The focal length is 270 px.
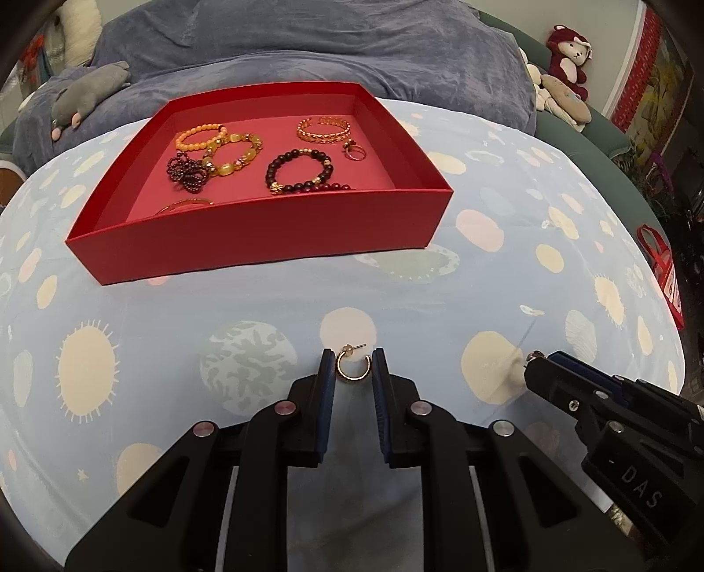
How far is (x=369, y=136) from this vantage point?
0.846ft

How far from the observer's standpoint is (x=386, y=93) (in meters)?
0.697

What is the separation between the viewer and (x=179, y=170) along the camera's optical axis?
0.620ft

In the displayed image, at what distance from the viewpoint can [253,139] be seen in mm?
235

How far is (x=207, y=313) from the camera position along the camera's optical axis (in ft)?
0.446

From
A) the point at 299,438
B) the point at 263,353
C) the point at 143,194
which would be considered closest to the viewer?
the point at 299,438

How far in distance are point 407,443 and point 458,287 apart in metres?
0.123

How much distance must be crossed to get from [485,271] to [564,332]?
0.271 ft

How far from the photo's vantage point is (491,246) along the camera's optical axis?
7.70 inches

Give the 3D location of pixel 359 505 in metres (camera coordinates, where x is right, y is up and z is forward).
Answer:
(0.003, -0.099, 0.093)

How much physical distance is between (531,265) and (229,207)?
223 mm

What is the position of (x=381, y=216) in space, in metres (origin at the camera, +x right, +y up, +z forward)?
(0.016, 0.039, 0.147)

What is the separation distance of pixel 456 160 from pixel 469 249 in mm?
148

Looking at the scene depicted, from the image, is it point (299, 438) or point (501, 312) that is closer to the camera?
point (299, 438)

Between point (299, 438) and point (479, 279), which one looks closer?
point (299, 438)

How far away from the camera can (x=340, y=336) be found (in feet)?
0.459

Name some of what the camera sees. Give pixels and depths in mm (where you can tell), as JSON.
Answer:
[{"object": "small gold hoop earring", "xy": [353, 369]}, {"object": "gold cuff", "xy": [323, 129], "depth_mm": 271}, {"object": "ring", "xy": [356, 152]}, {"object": "shallow red cardboard tray", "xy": [264, 229], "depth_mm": 135}]

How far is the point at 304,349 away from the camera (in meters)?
0.134
